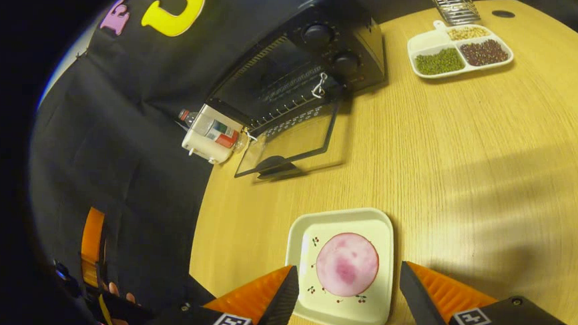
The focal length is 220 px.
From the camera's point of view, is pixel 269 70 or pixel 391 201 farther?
pixel 269 70

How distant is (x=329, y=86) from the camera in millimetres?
312

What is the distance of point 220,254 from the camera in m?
0.445

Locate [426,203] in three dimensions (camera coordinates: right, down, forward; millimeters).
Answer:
(128, 43, 167)

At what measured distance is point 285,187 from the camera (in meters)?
0.357

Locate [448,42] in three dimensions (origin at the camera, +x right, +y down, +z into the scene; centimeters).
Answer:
(21.8, -22.0, 20.6)

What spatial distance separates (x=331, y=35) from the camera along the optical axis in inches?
8.75

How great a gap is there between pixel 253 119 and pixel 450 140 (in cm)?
41.1

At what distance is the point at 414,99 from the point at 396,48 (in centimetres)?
17.6

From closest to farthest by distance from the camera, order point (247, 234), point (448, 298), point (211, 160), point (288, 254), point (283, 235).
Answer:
point (448, 298) < point (288, 254) < point (283, 235) < point (247, 234) < point (211, 160)

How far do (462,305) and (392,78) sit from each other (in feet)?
1.127

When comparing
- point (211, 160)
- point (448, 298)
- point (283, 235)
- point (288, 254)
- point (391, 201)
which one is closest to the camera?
point (448, 298)

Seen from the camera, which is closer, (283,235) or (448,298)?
(448,298)

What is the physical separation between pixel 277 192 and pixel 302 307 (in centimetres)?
21.9

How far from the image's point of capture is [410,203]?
0.181 metres

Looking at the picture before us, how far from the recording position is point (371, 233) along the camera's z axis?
19.3 centimetres

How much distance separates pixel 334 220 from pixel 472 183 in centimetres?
15.8

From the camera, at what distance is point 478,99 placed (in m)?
0.162

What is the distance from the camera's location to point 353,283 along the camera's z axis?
0.564ft

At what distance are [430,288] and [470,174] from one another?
0.132 meters

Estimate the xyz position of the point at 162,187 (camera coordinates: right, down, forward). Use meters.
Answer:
(-0.639, 0.116, 0.918)

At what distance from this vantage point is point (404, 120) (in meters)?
0.236
